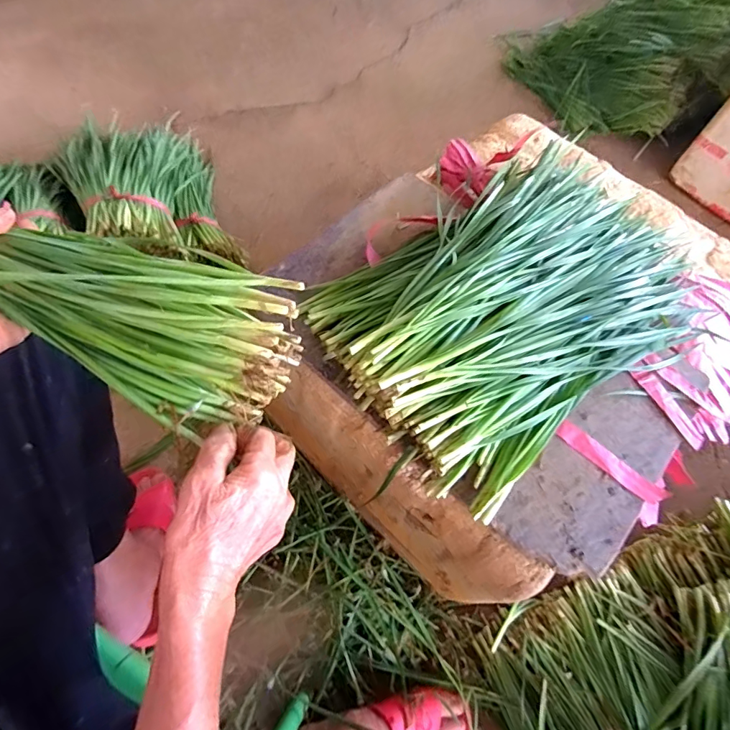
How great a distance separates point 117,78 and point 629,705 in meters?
1.562

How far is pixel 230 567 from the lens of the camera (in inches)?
11.25

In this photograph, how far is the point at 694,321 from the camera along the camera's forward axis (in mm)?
500

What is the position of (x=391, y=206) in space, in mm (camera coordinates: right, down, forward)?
(33, -197, 550)

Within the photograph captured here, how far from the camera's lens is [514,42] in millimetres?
1290

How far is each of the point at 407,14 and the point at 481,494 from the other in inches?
58.95

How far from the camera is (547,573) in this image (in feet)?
1.292

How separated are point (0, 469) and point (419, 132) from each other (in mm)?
1094

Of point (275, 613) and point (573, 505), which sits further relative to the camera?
point (275, 613)

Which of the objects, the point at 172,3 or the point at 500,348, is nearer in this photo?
the point at 500,348

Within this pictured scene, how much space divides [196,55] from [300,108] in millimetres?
375

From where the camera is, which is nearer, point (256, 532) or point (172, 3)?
point (256, 532)

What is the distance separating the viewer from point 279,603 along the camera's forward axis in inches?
22.95

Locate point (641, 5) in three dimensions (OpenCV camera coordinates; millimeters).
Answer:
(685, -891, 1097)

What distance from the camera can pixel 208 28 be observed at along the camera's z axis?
4.136ft

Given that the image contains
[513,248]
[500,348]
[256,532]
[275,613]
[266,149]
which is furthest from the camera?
[266,149]

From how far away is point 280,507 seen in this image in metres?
0.318

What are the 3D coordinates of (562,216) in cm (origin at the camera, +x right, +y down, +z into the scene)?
(21.7, -16.3, 48.6)

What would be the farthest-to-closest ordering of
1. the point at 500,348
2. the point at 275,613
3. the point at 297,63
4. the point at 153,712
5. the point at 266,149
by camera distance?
the point at 297,63
the point at 266,149
the point at 275,613
the point at 500,348
the point at 153,712

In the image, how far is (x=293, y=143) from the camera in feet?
3.491

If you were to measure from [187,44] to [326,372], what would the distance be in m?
1.271

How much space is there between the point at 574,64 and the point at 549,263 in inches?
41.21

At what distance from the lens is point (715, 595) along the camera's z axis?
482mm
